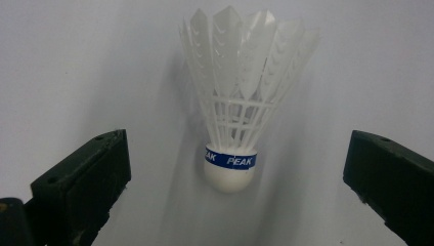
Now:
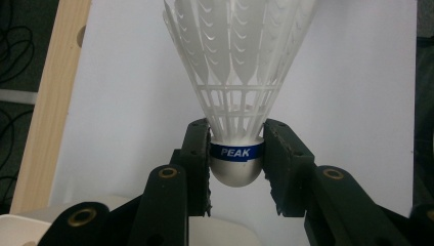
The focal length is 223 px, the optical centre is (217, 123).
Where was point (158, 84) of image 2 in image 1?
[26, 78]
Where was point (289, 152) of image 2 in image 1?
on the gripper
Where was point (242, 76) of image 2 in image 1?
moved
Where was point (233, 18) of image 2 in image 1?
moved
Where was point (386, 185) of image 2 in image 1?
out of view
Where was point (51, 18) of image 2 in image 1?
out of view
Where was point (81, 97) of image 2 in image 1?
out of view
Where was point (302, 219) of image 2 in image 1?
out of view
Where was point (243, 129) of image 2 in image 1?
moved
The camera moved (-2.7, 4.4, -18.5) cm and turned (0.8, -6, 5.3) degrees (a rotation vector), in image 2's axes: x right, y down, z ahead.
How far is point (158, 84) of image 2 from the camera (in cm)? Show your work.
Match in image 1: (26, 78)
Lens distortion: small
Corrected for the turn = (26, 78) rotated by (-0.8, 6, -5.3) degrees = (61, 100)
Parallax in x = 61 - 158 = -97 px
Pixels from centre = 61 - 217 = -156 px
Depth = (focal length × move right - pixels from centre × move ahead) / parallax = (223 × (-2.7) - (-156) × (-18.5)) / (-97) = (-602.1 - 2886) / (-97) = -3488.1 / (-97) = 36.0 cm
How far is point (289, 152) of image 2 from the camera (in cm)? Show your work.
Match in image 1: it moves with the camera, so can't triangulate
Estimated depth ≈ 7.3 cm
